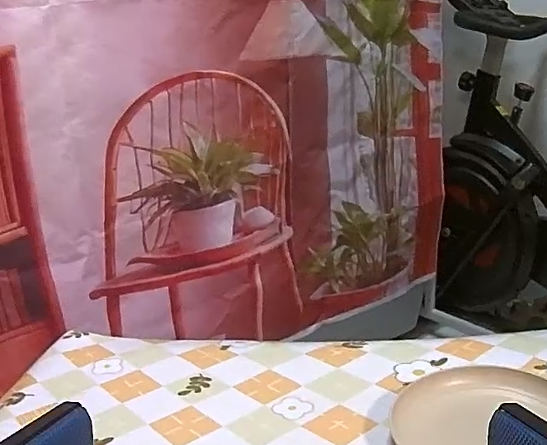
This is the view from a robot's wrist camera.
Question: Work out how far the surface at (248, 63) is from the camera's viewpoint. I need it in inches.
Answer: roughly 45.4 inches

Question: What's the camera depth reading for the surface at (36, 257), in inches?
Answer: roughly 37.7 inches

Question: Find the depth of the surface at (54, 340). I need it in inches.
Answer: roughly 39.3 inches

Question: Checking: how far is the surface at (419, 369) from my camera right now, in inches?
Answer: roughly 26.9 inches

